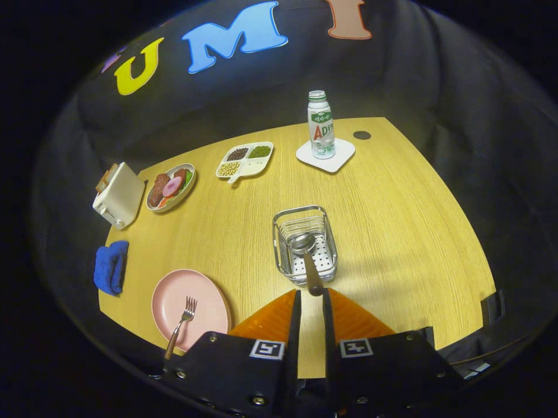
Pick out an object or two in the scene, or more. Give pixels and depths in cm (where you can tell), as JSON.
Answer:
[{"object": "fork", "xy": [187, 316], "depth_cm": 26.4}, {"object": "pink plate", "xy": [204, 298], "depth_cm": 28.0}, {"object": "white coaster", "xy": [332, 164], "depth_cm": 41.6}, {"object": "white toaster", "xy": [118, 194]}, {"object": "blue cloth", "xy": [110, 267]}, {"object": "bottle", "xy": [321, 125], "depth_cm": 36.4}]

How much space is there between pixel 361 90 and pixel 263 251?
65.1 centimetres

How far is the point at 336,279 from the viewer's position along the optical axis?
25.8cm

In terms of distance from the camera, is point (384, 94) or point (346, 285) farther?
point (384, 94)

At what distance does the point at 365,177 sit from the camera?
37.6 centimetres

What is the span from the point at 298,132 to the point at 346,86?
0.26 metres

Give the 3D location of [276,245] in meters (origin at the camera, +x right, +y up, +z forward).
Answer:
(-0.004, -0.055, 0.240)

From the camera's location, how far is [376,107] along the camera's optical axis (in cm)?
51.5

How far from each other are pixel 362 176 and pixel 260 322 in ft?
1.25

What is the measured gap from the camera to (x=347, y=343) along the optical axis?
0.199 feet

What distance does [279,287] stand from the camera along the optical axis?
27.6cm

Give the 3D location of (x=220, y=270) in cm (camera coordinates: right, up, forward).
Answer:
(-11.3, -12.9, 32.0)

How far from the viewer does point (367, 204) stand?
329 mm

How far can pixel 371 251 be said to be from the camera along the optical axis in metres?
0.27

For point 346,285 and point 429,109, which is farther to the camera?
point 429,109

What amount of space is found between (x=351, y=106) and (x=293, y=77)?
9.45 inches

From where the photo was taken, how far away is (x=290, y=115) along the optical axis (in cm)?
58.9
